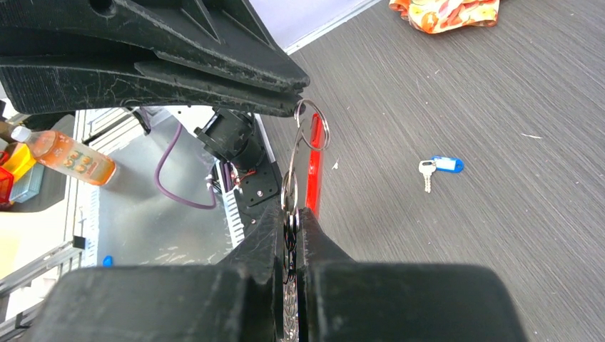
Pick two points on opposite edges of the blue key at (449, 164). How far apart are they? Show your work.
Physical size ≈ 3.9 cm
Endpoints: (436, 163), (463, 166)
Size in pixels = √((463 - 436)² + (166 - 163)²) = 27 px
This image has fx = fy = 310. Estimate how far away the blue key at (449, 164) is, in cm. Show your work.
Distance from the camera = focal length · physical size / size in pixels = 310 · 3.9 / 27 = 44.8 cm
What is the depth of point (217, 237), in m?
0.576
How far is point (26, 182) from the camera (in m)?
2.423
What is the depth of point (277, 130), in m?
0.630
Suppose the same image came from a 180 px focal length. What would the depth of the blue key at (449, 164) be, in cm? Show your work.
Distance from the camera = focal length · physical size / size in pixels = 180 · 3.9 / 27 = 26.0 cm
